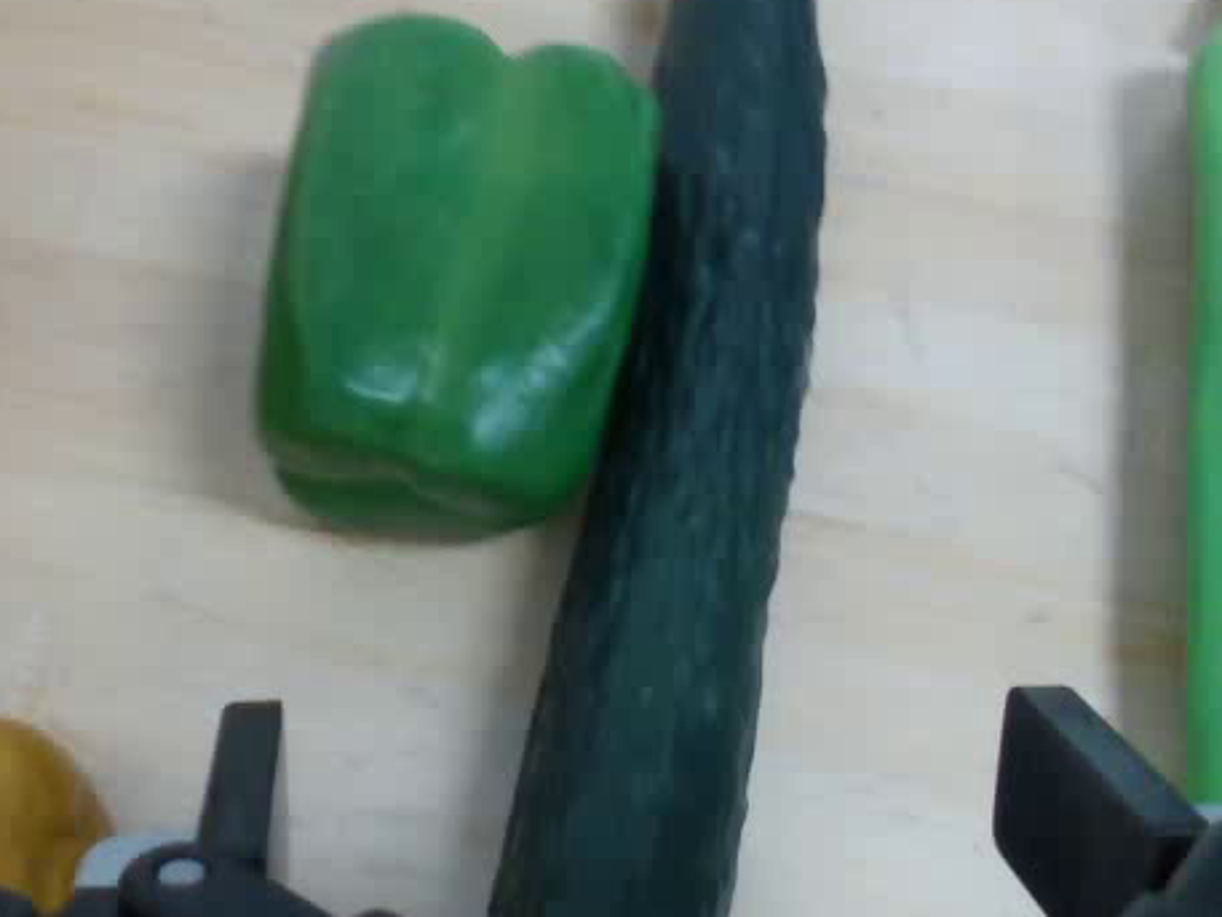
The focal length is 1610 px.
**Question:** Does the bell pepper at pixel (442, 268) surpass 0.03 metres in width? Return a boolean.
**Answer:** True

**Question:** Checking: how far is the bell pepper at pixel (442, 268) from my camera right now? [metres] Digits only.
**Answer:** 0.255

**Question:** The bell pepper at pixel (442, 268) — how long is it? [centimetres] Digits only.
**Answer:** 8.4

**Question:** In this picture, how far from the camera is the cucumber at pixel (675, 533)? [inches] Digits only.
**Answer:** 10.3

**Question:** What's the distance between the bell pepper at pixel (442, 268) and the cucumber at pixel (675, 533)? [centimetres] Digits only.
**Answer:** 5.7

